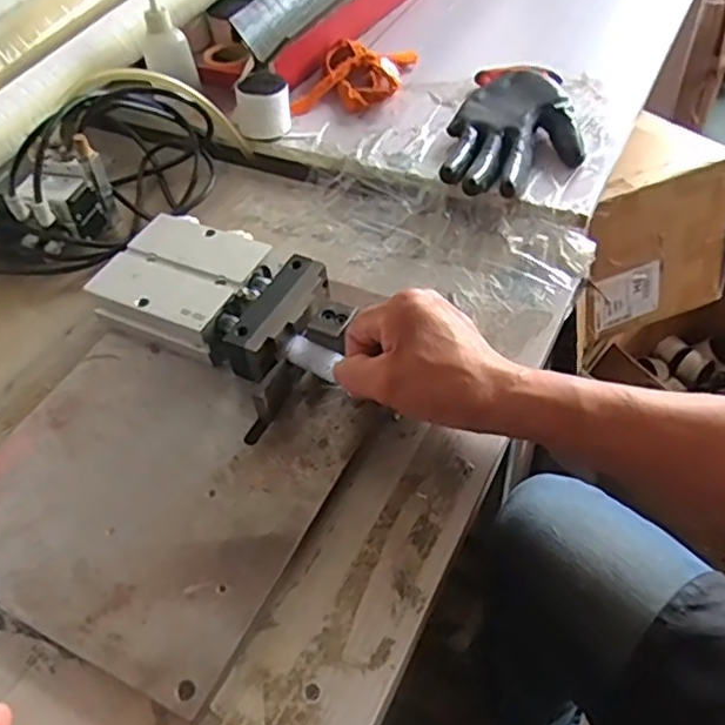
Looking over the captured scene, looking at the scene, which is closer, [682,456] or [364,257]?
[682,456]

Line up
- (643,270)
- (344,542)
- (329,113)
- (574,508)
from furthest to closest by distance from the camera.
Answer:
(643,270) → (329,113) → (574,508) → (344,542)

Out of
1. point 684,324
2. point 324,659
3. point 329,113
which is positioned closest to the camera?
point 324,659

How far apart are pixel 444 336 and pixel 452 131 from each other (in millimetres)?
311

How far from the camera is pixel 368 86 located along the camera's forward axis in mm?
716

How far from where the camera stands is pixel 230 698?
1.220 feet

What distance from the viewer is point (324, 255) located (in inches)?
23.64

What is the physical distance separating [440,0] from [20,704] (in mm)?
902

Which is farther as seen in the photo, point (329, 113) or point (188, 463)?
point (329, 113)

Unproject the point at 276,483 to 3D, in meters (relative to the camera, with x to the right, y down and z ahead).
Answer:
(-0.054, 0.076, 0.439)

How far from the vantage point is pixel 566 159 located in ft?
2.04

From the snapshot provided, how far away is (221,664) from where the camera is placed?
0.38 m

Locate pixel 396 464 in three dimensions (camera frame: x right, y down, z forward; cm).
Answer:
(2.2, 6.7, 45.8)

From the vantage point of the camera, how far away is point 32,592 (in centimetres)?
40.9

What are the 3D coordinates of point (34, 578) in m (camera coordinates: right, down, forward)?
(-0.195, 0.129, 0.415)

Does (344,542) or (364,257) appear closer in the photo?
(344,542)

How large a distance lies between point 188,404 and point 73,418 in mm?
81

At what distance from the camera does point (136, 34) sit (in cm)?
70.2

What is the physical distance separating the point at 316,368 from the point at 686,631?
316 mm

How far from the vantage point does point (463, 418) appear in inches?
15.87

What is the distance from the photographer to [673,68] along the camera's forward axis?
1.59 m

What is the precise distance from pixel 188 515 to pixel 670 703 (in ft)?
1.15

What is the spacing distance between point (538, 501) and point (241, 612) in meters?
0.30
